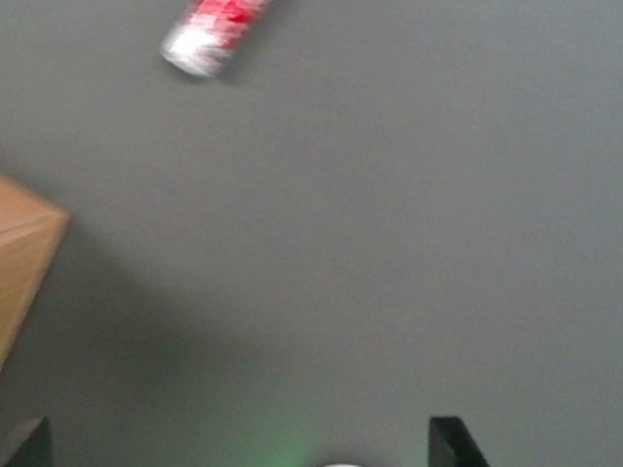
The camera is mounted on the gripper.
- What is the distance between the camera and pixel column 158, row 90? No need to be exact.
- 69 cm.
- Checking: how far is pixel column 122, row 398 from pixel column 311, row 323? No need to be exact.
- 26 cm.
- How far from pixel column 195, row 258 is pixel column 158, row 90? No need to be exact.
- 20 cm.
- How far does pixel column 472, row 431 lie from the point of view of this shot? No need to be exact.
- 76 cm.
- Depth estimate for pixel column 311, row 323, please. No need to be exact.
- 75 cm.
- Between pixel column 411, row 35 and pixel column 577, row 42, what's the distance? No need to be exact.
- 16 cm.
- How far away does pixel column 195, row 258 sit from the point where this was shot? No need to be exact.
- 74 cm.
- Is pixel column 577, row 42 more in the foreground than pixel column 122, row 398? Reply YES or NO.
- YES.
